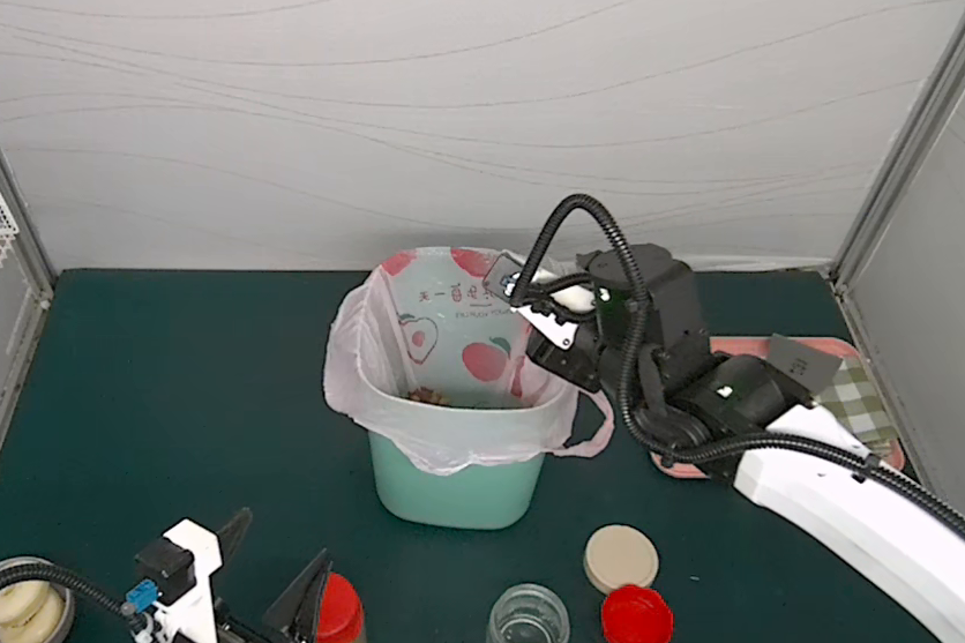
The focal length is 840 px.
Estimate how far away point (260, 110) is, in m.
1.069
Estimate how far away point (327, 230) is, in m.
1.206
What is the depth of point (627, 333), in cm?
58.4
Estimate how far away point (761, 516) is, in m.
0.555
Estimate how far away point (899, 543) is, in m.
0.476
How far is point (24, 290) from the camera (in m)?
1.234
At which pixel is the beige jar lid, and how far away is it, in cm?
(619, 554), 94.2 cm
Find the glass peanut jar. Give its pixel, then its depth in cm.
(529, 626), 90.4 cm
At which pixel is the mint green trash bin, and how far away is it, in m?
(500, 493), 0.933 m
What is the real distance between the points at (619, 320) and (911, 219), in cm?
77.7
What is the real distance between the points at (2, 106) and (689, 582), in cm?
99.9
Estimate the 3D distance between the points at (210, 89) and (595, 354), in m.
0.646
